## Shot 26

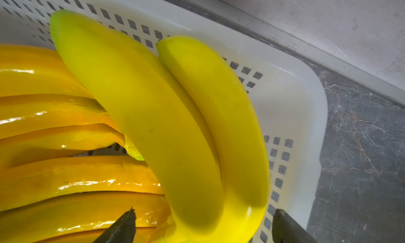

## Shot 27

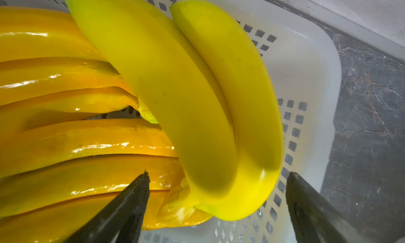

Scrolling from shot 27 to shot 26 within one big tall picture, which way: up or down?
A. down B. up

B

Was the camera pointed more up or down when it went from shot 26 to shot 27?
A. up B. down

B

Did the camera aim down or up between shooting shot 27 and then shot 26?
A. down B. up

B

